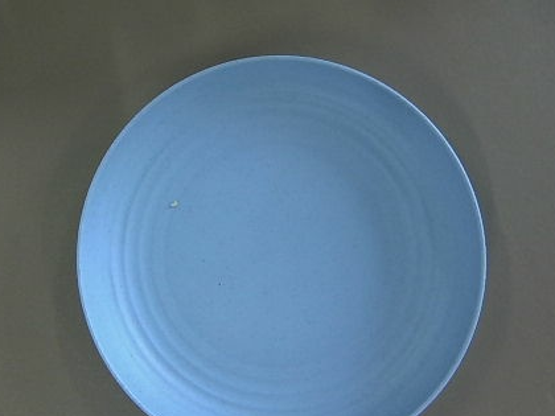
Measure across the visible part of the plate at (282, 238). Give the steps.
True size ≈ 22.8 cm
Edge pixels: (78, 260), (484, 260)
Apparent size = 484 − 78 = 406 px
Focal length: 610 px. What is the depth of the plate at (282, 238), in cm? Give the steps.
Depth = focal length × true size / apparent size = 610 × 22.8 / 406 = 34.3 cm
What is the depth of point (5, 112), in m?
0.385
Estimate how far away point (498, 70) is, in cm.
36.5
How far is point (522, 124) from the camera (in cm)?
36.3
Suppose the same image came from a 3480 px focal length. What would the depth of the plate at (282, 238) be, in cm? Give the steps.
Depth = focal length × true size / apparent size = 3480 × 22.8 / 406 = 195.4 cm
